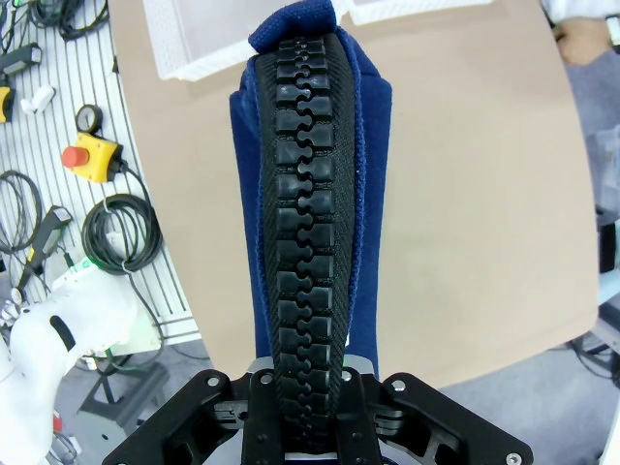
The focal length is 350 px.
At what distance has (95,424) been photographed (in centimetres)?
112.9

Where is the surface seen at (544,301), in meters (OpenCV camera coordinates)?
(0.337, 0.089, 0.423)

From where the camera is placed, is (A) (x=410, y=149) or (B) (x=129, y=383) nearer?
(A) (x=410, y=149)

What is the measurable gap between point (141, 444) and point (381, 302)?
1.283 feet

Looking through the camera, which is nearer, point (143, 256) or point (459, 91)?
point (459, 91)

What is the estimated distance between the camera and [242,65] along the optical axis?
1.290 feet

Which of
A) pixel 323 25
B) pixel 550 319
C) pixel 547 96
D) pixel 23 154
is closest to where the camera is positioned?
pixel 323 25

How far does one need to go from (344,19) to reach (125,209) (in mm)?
474

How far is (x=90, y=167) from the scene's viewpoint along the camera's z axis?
1.700 feet

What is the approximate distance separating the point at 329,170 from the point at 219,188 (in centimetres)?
37.9

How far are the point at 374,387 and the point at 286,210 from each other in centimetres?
6.7

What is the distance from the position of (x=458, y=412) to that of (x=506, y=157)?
1.296 ft

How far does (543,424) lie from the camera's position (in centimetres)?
145.3

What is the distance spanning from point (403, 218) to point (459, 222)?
0.073m

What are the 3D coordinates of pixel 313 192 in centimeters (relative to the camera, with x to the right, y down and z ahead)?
(0.1, -1.0, 7.3)

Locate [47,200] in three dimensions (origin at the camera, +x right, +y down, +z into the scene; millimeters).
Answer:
(-557, -84, 599)

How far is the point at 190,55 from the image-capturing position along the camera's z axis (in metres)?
0.393

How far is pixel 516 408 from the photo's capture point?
1.438 m

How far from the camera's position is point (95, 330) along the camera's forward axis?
503 mm

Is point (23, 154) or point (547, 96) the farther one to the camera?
point (23, 154)

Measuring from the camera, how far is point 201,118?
1.352 ft

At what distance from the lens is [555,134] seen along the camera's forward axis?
1.226 ft

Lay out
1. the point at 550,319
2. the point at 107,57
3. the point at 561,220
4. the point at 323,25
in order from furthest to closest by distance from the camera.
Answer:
the point at 107,57 → the point at 550,319 → the point at 561,220 → the point at 323,25
